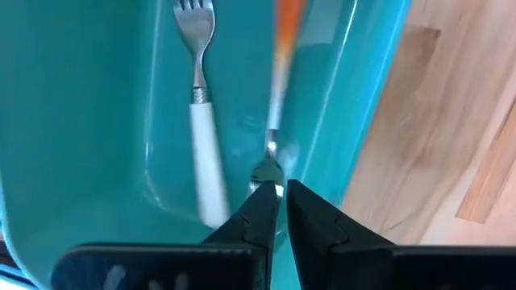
Q: Operator question: is the white handle located at <210, 185> on the right of the gripper? Return a boolean.
A: False
Q: How far forward along the approach axis does the white handle located at <210, 185> sit relative to the gripper's fingertips? In centimetres, please. Don't use digits.
A: Five centimetres.
